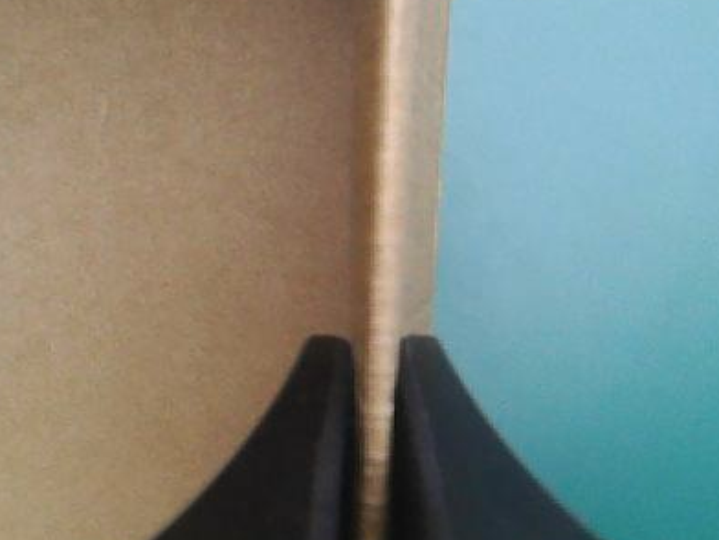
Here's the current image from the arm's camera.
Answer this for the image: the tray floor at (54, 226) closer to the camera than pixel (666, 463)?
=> Yep.
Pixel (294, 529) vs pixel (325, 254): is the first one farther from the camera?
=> Nope.
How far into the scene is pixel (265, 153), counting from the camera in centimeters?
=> 20.3
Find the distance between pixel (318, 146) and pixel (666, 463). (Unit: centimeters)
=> 16.3
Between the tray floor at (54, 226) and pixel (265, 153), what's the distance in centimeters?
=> 5.4
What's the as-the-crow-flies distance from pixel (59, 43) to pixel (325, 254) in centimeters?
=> 7.9
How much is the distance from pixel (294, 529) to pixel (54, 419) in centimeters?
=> 15.2
